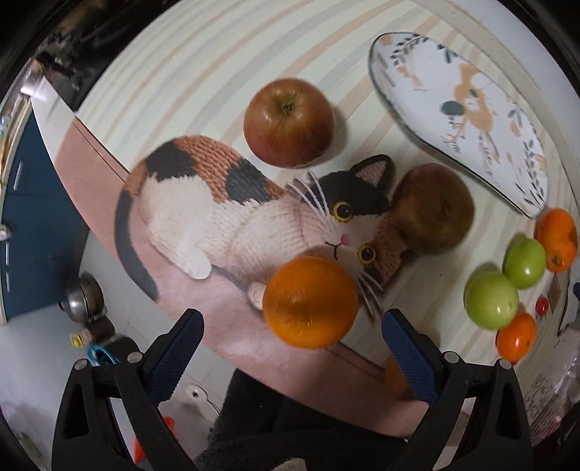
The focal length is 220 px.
Checking: how far is the brownish apple near (289, 120) from the floral plate near (435, 92)?
A) 33.8 centimetres B) 17.6 centimetres
Answer: B) 17.6 centimetres
Does the width of the orange near (311, 298) exceed 5 centimetres?
A) Yes B) No
Answer: A) Yes
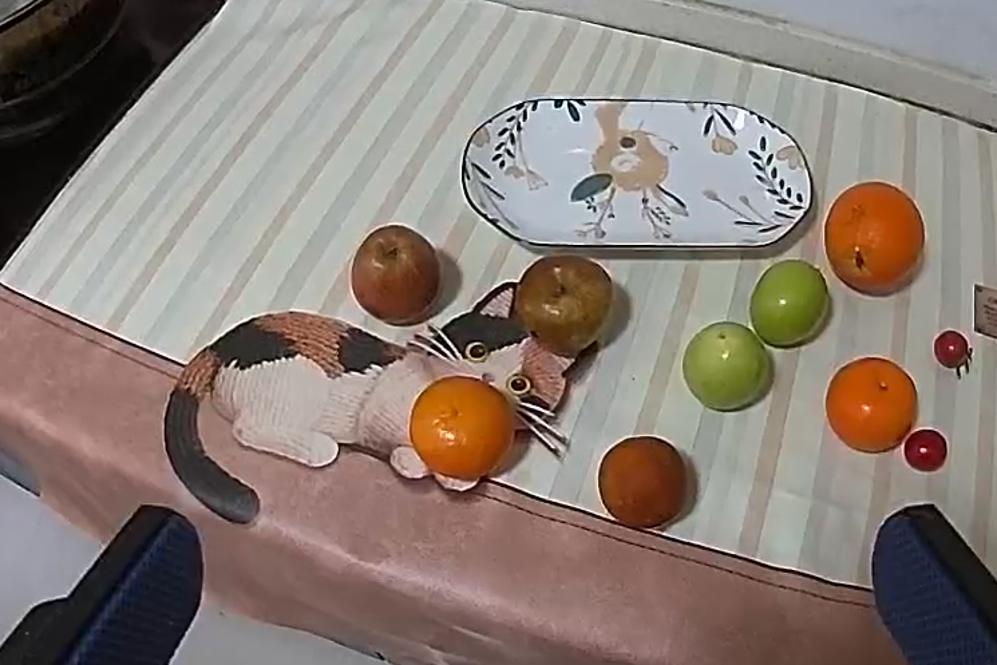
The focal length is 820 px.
Checking: how far is the floral plate near (679, 175) from the orange near (873, 399)?
A) 49.3 centimetres B) 25.0 centimetres
Answer: B) 25.0 centimetres
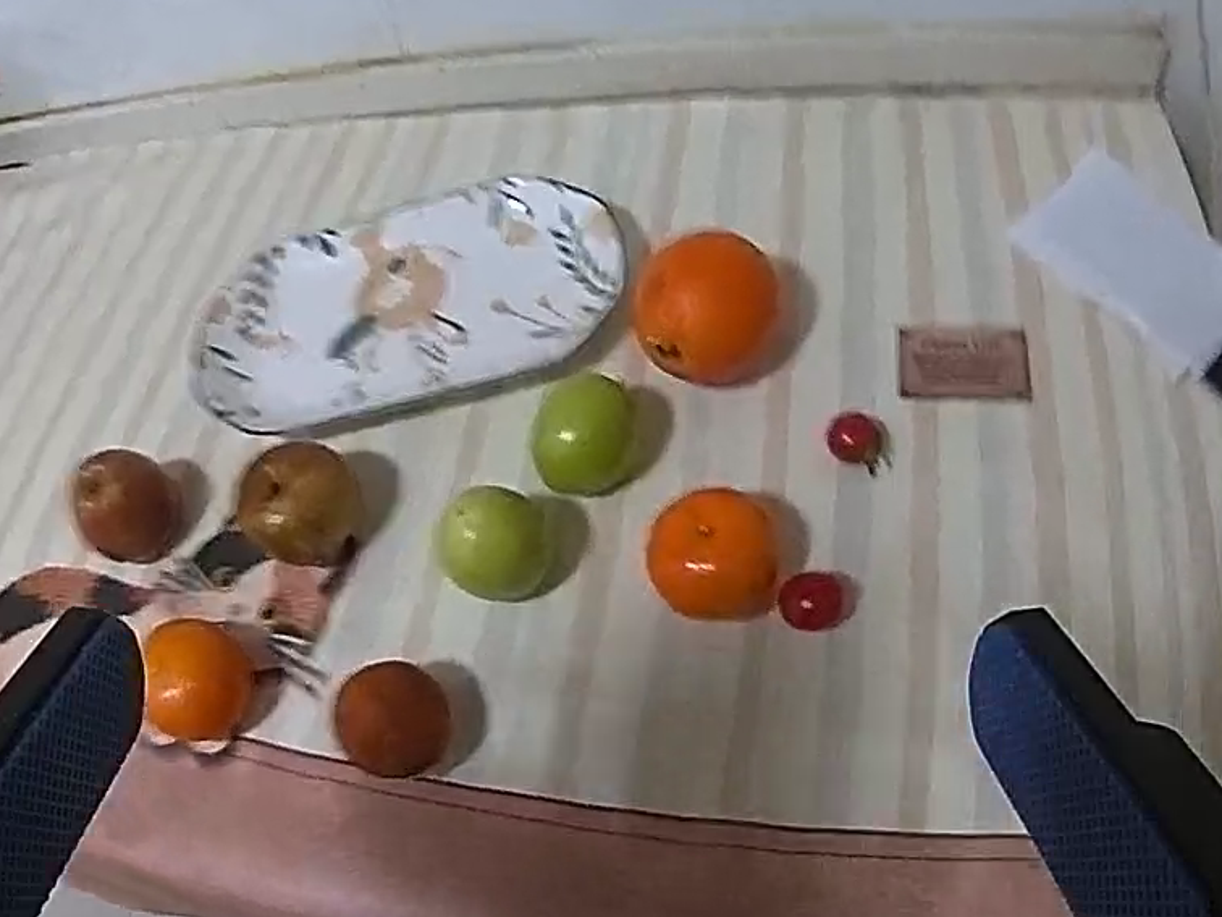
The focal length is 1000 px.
Checking: how far is the brown card near (935, 359) from the plate near (477, 287)?
A) 27.9 centimetres B) 53.1 centimetres
Answer: A) 27.9 centimetres
